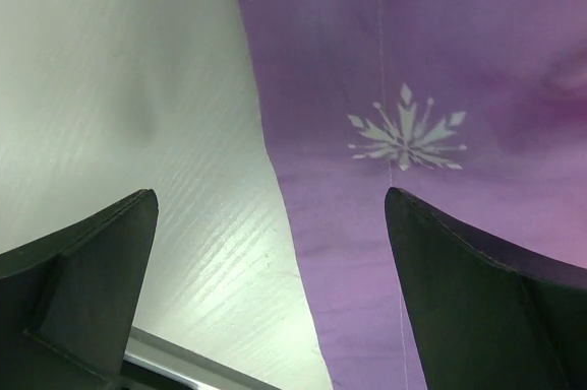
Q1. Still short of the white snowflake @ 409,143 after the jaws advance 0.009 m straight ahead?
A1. Yes.

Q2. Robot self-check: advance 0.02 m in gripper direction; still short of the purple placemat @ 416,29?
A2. Yes.

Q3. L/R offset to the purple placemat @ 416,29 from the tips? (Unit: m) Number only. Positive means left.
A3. -0.050

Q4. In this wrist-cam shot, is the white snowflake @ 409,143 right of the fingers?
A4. Yes.

